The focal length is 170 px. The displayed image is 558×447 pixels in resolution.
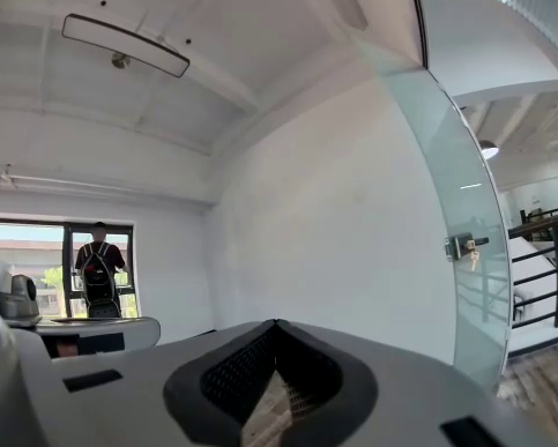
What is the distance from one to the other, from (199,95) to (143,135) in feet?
3.283

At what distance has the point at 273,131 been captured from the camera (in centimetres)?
190.0

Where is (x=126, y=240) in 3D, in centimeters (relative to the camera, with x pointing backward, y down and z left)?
(-191.5, 21.1, 207.0)

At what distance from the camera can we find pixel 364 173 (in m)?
1.284

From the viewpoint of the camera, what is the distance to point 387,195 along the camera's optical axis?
1.174m

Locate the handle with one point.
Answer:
(461, 246)

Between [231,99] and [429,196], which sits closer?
[429,196]

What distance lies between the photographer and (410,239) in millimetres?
1056

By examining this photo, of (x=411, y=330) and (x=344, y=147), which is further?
(x=344, y=147)

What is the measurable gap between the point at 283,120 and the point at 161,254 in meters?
2.319

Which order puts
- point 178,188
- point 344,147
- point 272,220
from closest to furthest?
point 344,147, point 272,220, point 178,188

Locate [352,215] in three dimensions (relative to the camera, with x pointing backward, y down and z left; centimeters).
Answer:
(-132.3, -6.8, -58.6)

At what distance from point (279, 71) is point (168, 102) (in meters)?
1.548

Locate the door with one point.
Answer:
(452, 179)

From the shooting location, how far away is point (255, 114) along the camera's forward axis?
2.211m

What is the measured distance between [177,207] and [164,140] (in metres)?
1.076

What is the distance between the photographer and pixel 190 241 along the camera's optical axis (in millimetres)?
2439

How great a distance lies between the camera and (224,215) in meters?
2.289

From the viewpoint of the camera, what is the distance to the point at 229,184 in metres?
2.283

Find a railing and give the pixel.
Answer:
(557, 253)
